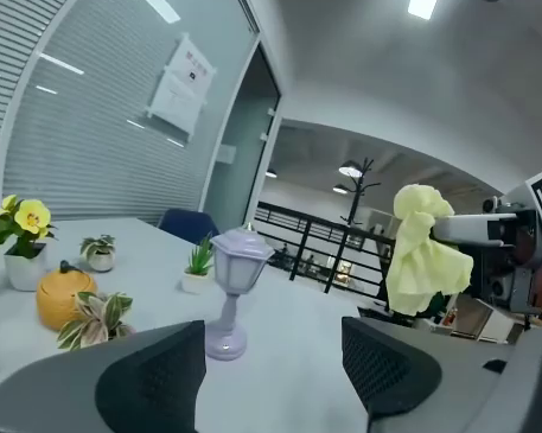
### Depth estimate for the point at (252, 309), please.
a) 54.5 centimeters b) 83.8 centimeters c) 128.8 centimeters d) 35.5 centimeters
d) 35.5 centimeters

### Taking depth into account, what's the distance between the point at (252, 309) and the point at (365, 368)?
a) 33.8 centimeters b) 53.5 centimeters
a) 33.8 centimeters

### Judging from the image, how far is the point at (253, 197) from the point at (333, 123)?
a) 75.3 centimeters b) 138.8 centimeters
b) 138.8 centimeters

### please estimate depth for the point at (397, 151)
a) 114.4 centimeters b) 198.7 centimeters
b) 198.7 centimeters

